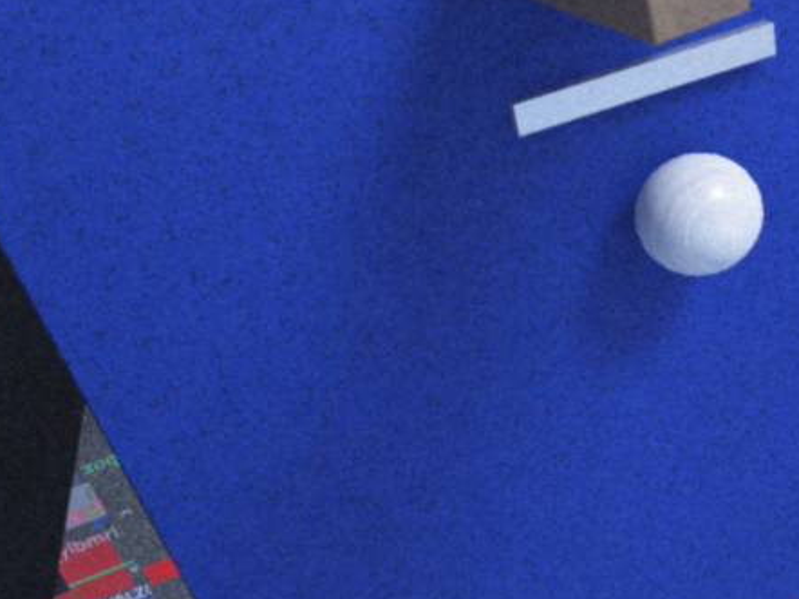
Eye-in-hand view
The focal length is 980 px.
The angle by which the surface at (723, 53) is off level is 0 degrees.
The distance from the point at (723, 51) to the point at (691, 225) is 85 mm.
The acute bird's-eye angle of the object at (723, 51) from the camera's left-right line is 15 degrees.
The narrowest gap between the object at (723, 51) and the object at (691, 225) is 32 mm.
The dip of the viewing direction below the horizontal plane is 63 degrees.
